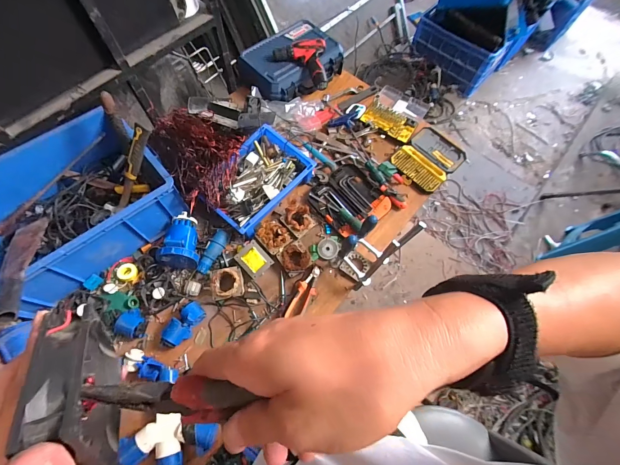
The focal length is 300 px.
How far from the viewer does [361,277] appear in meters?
0.79

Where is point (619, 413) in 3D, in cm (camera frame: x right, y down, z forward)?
(20.4, 11.9, 19.6)

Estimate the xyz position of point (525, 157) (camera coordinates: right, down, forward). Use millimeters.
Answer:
(1524, -533, 2108)

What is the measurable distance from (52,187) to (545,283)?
112.8cm

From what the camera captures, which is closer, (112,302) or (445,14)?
(112,302)

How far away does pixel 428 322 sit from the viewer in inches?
5.22

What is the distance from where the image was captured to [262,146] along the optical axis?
919mm

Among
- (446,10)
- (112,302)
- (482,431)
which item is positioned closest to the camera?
(112,302)

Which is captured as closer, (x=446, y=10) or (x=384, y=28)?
(x=446, y=10)

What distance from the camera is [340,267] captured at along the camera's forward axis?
0.87 metres

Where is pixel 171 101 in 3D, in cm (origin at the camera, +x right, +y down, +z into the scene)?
(-61.7, -58.3, 132.9)

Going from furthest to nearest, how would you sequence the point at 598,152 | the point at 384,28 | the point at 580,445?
the point at 384,28 → the point at 598,152 → the point at 580,445

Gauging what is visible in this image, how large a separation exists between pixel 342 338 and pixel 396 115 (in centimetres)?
111.6

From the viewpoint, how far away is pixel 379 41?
2.33 meters

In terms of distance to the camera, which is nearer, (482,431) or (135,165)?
(135,165)

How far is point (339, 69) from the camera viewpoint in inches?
46.27

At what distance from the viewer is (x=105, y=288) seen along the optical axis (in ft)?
2.55

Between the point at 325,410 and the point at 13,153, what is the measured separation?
3.555 feet

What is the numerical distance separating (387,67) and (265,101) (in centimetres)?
170.2

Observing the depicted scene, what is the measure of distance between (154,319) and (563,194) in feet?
7.71

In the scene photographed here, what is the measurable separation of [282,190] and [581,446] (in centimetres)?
77.5

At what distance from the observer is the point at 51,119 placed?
2.725ft

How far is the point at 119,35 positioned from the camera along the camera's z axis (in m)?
0.85
